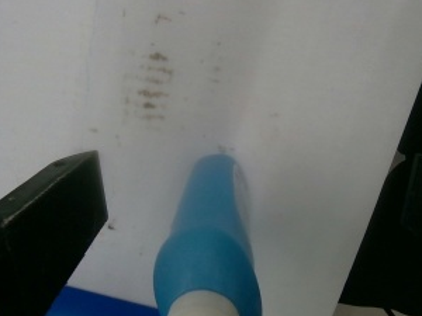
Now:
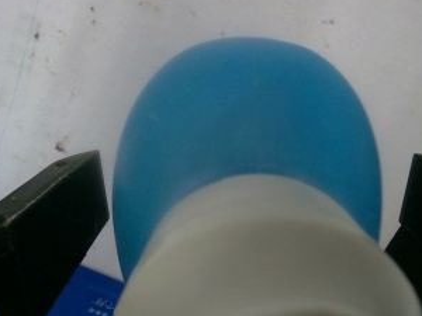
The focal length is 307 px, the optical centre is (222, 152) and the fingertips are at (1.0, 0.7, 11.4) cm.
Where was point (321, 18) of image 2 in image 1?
[268, 113]
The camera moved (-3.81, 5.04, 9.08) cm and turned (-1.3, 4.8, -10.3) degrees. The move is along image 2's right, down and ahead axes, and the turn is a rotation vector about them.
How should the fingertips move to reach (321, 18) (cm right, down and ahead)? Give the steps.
In image 1: (268, 113)
Lens distortion: small
Without the rotation = (268, 113) rotated by (1.3, -4.8, 10.3) degrees = (249, 113)
Parallax in y = 113 − 18 = 95 px
Pixels from centre = 113 − 152 = -39 px
Depth = (focal length × move down − pixels from centre × move ahead) / parallax = (307 × 5.04 − (-39) × 9.08) / 95 = (1547.28 − (-354.12)) / 95 = 1901.4 / 95 = 20.0 cm
Right of the camera = (x − centre x) × depth / focal length = (321 − 222) × 20.0 / 307 = 6.4 cm
Down from the camera = (y − centre y) × depth / focal length = (18 − 152) × 20.0 / 307 = -8.7 cm
Offset = (right, down, depth) − fingertips = (6.4, -8.7, 20.0) − (1.0, 0.7, 11.4) = (5.4, -9.4, 8.6) cm
Between the fingers? no
